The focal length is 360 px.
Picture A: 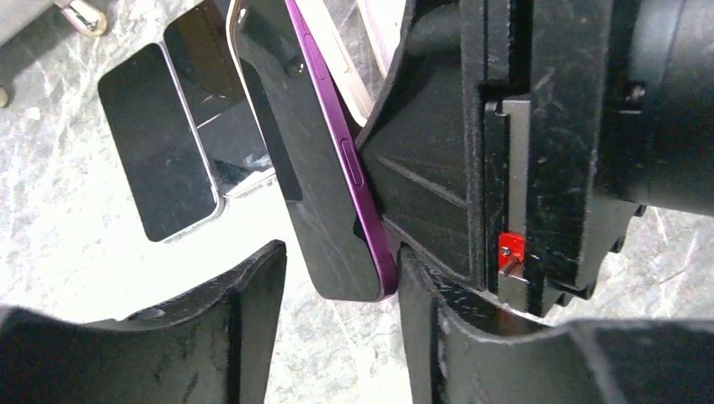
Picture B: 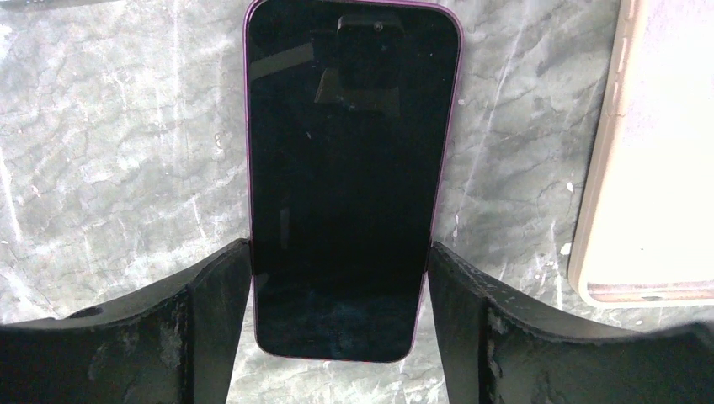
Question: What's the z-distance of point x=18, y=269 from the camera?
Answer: 15.3 cm.

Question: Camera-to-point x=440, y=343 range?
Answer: 12.5 cm.

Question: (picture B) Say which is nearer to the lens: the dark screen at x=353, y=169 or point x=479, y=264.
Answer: The dark screen at x=353, y=169.

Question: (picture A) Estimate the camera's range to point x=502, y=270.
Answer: 7.8 cm.

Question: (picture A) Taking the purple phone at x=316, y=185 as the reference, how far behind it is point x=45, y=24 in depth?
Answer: 18.1 cm.

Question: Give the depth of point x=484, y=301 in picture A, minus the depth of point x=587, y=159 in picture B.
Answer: -5.7 cm.

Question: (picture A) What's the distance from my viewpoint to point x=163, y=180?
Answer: 27.3 cm.

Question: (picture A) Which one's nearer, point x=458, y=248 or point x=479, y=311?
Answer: Point x=479, y=311.

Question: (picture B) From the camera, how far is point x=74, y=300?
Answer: 15.9 cm.

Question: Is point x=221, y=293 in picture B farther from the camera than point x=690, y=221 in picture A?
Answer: No.

